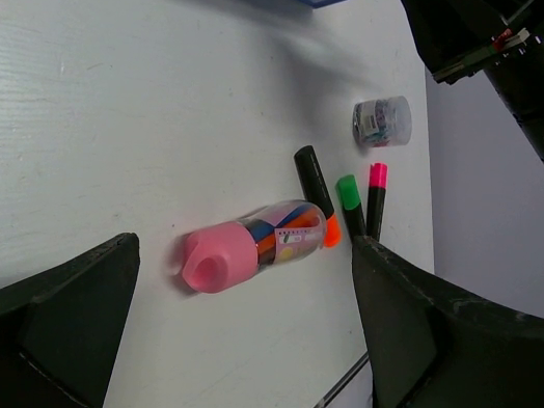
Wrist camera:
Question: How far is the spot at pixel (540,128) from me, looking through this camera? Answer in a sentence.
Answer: The camera is 31.9 cm from the spot at pixel (540,128).

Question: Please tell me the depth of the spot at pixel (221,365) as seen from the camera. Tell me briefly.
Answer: Looks like 30.2 cm.

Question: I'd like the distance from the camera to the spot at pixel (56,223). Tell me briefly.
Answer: Somewhere near 20.1 cm.

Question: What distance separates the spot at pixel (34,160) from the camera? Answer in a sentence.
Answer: I'd estimate 19.2 cm.

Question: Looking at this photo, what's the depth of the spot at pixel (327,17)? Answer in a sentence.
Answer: The spot at pixel (327,17) sits about 44.4 cm away.

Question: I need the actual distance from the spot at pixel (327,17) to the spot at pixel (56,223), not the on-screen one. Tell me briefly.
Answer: approx 36.6 cm

